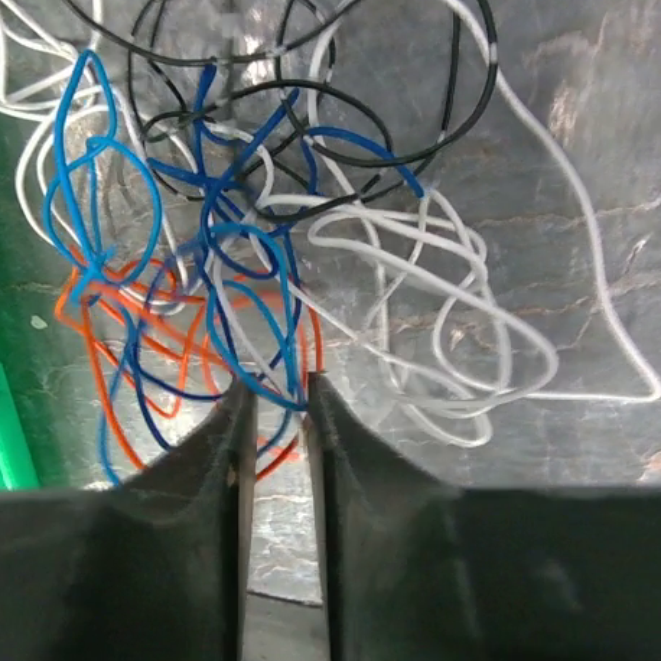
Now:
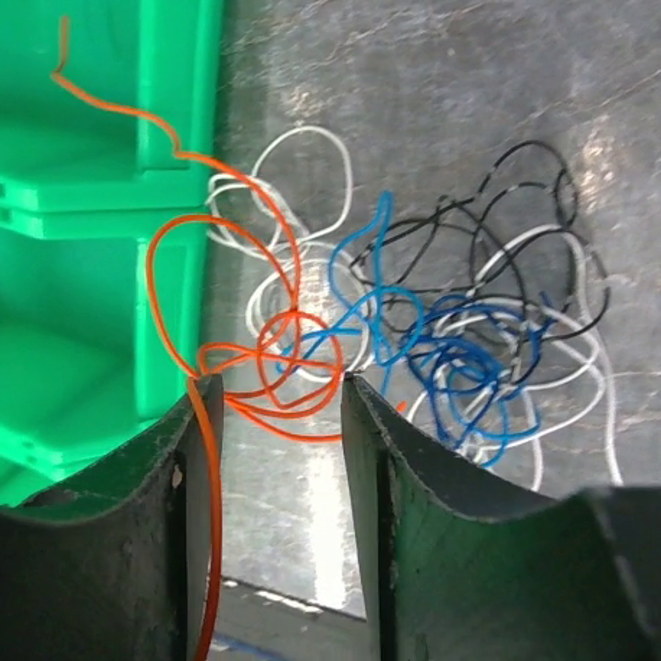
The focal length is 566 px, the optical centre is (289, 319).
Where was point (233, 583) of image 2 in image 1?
hidden
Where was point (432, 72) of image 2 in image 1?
out of view
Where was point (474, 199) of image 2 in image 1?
out of view
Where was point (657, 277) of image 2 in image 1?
[636, 27]
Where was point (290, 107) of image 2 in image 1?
out of view
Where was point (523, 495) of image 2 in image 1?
on the gripper
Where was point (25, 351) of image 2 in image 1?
out of view
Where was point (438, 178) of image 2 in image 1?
out of view
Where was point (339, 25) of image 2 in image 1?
out of view
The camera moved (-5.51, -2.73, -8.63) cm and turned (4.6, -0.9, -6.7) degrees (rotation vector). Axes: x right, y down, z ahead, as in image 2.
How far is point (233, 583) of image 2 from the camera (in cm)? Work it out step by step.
In image 1: hidden, so can't triangulate
Depth: about 37.3 cm
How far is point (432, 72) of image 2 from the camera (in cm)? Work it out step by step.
In image 1: out of view, so can't triangulate
Depth: about 20.8 cm
